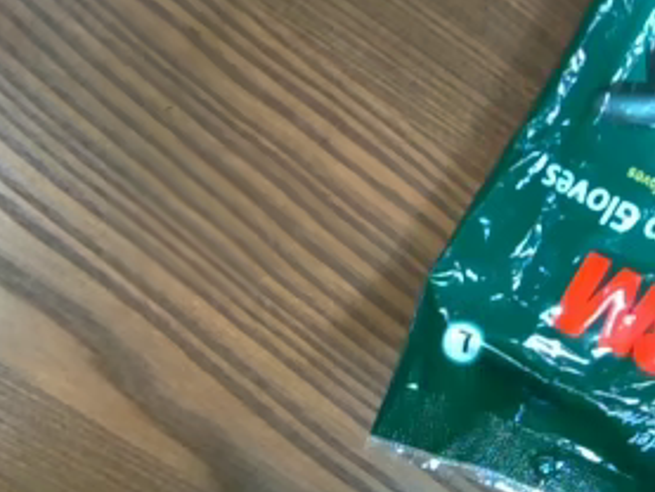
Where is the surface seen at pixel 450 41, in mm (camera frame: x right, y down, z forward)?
(39, -66, 256)

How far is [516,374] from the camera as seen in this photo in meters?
0.28

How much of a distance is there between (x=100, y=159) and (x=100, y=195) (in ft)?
0.04

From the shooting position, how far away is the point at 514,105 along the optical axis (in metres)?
0.26

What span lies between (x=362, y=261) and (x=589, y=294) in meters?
0.08

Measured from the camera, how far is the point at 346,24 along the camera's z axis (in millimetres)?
250

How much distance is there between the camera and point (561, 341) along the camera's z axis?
10.75 inches

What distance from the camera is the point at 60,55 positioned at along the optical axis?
242mm

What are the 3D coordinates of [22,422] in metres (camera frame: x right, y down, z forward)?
(-0.113, 0.065, 0.274)

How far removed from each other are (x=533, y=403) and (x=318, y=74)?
0.450ft

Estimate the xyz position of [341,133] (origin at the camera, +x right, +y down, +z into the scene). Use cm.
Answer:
(0.4, -3.7, 25.9)

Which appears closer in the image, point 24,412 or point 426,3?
point 426,3

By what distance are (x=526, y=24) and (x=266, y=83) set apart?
0.283 feet

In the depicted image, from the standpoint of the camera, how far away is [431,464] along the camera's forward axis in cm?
29.7

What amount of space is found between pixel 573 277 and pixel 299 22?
125mm

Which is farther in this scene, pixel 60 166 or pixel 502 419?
pixel 502 419

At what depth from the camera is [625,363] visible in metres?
0.28

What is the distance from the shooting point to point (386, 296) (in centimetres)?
27.6

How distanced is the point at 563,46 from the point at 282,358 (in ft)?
0.47

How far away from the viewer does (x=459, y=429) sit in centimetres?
26.8
